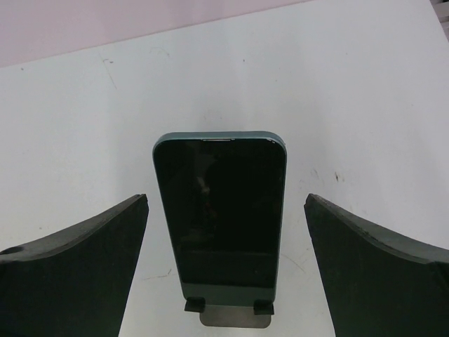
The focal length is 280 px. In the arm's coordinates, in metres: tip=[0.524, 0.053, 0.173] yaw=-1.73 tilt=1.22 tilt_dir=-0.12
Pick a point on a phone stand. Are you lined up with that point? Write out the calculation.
Phone stand: pixel (235, 317)
Where the gripper would land if it went straight down: (228, 205)
Gap right in the image ~ -0.010 m (measured parallel to the ground, though from here the point appears right of the landing spot)
Gap up in the image ~ -0.084 m
Image right, in the arm's axes = (cos(yaw), sin(yaw)) = (cos(-1.73), sin(-1.73)) = (-0.159, -0.987)
Image up, in the arm's axes = (-sin(yaw), cos(yaw)) = (0.987, -0.159)
Move = gap right * image right + gap up * image up = -0.010 * (-0.159, -0.987) + (-0.084) * (0.987, -0.159) = (-0.081, 0.023) m
Goal = tip + move = (0.524, 0.053) + (-0.081, 0.023) = (0.443, 0.076) m
Length of the move = sqrt((-0.081)**2 + 0.023**2) = 0.084 m
Lined up (within 0.02 m)? 0.084 >= 0.02, so no
